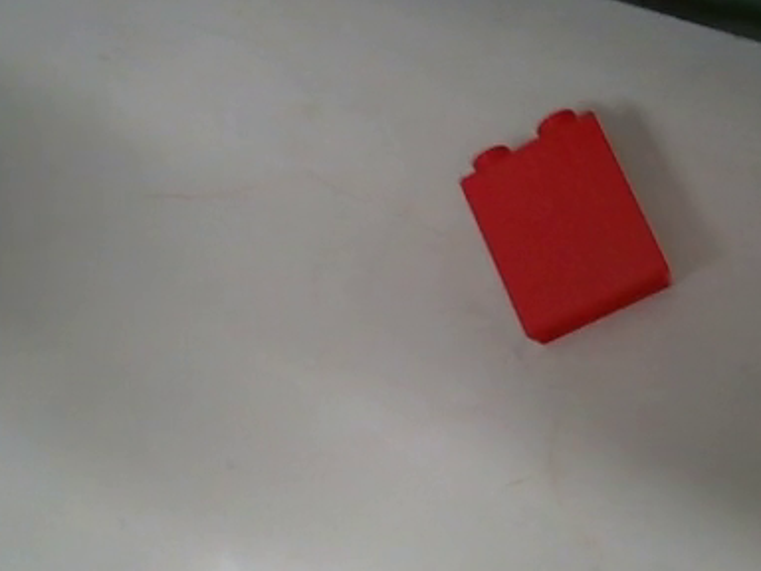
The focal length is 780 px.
depth reading for the red lego at column 575, row 252 - 15.8cm
the red lego at column 575, row 252 breadth - 3.1cm
